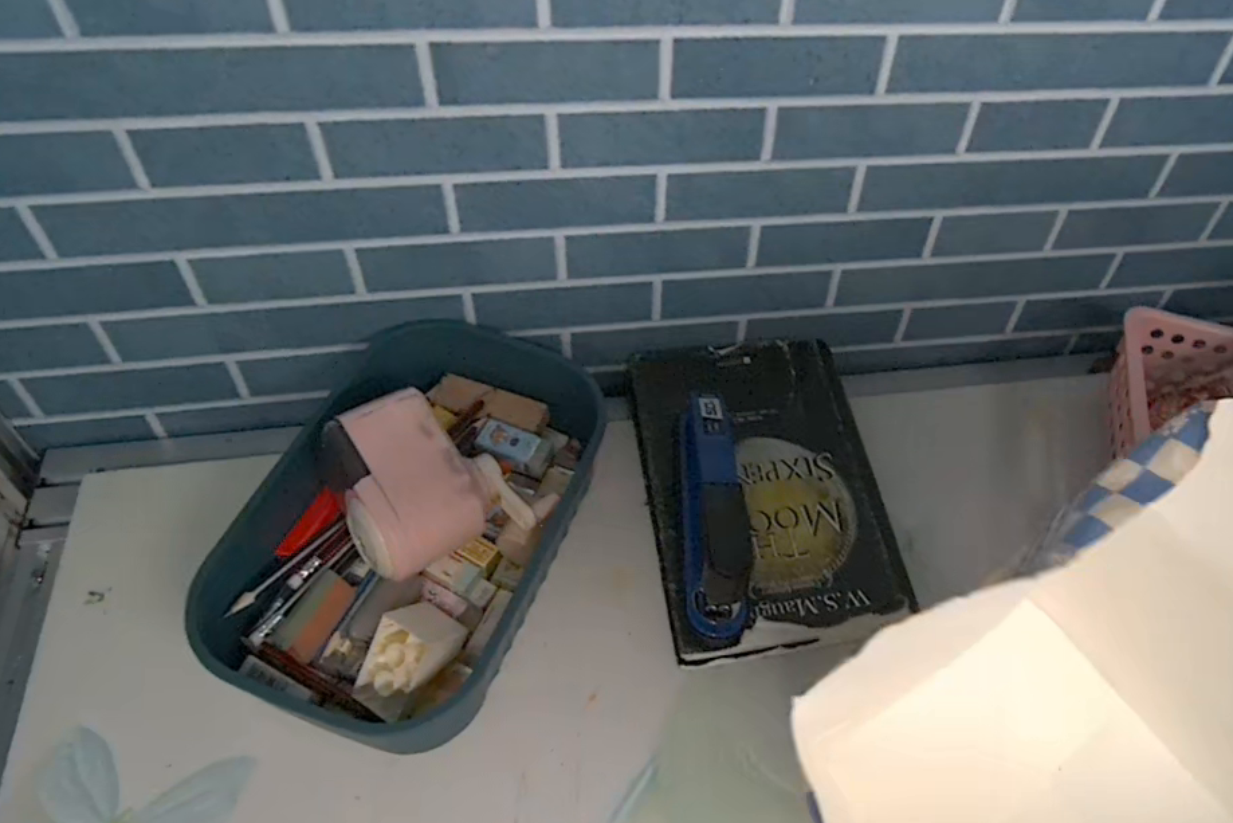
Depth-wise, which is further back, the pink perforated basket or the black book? the pink perforated basket
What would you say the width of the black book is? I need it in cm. 15.0 cm
